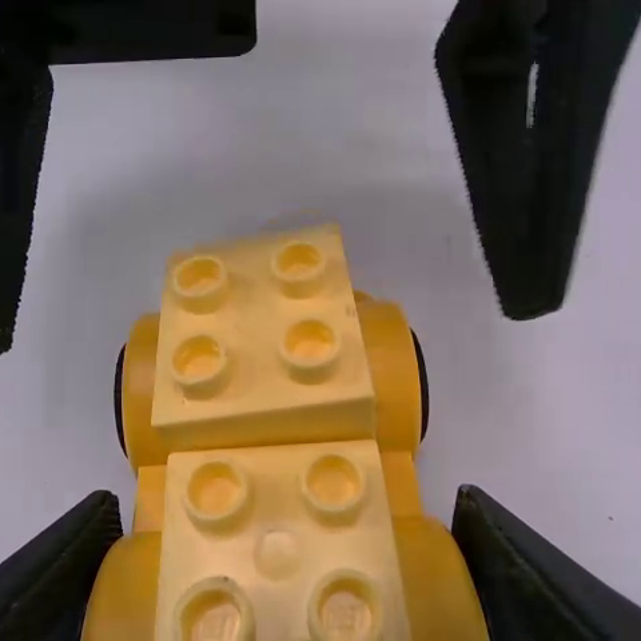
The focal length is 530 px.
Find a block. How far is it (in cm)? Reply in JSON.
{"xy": [277, 546], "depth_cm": 6.9}
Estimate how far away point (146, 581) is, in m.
0.073
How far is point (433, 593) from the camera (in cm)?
7.1
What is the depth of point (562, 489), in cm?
11.3
